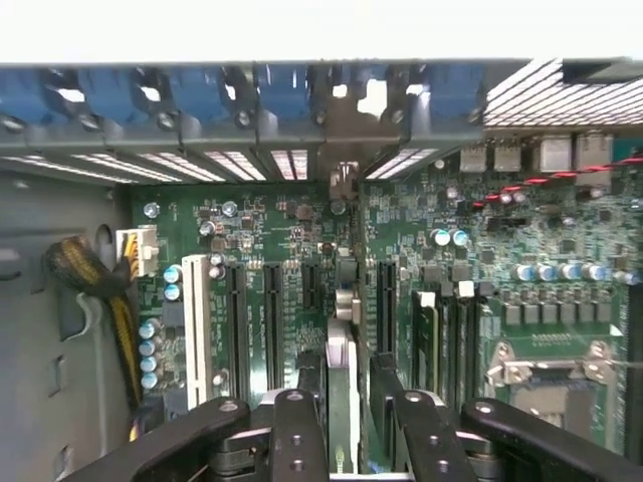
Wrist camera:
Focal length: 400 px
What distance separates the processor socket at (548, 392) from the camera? The depth is 8.7in.
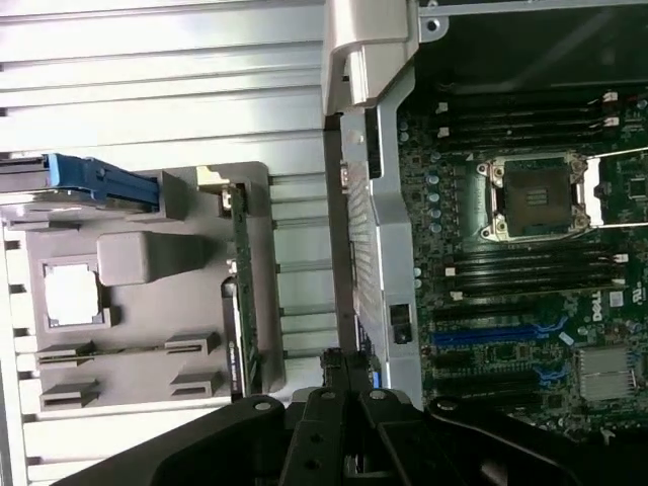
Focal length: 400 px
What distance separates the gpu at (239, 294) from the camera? The depth is 10.9in.
